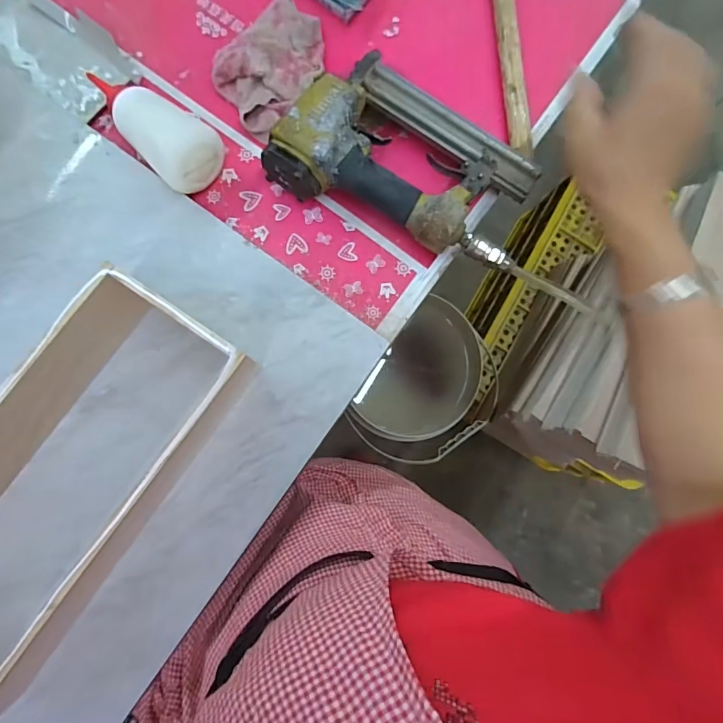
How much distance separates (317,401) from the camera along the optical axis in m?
0.405

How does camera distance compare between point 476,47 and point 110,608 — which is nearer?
point 110,608

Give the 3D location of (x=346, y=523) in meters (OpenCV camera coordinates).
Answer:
(-0.014, 0.158, 0.415)

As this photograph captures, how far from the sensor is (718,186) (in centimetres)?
46.7

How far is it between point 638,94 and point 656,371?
20.1 cm

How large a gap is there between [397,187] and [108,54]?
33.8 cm

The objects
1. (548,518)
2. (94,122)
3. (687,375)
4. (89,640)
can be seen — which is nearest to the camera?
(687,375)

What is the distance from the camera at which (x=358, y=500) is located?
1.482 ft

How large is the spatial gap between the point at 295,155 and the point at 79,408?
29.9cm

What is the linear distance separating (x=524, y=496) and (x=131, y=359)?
1008 mm

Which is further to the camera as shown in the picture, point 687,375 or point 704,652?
point 687,375

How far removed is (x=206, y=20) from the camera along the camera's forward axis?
0.459 meters

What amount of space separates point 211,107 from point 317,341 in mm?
277

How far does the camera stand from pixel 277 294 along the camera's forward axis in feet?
1.348

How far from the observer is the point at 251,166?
1.446ft

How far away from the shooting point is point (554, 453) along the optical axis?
65.9cm

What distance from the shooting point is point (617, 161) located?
309 millimetres

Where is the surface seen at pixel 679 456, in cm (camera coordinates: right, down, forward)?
(21.9, 6.5, 29.4)

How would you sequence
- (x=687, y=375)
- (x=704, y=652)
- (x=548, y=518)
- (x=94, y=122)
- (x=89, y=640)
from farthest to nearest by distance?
(x=548, y=518) > (x=94, y=122) > (x=89, y=640) > (x=687, y=375) > (x=704, y=652)

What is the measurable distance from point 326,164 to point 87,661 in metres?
0.485

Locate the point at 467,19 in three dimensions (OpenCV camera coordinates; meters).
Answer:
(0.119, -0.381, 0.477)

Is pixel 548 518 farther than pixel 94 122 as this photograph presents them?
Yes

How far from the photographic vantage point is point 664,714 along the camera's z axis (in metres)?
0.147
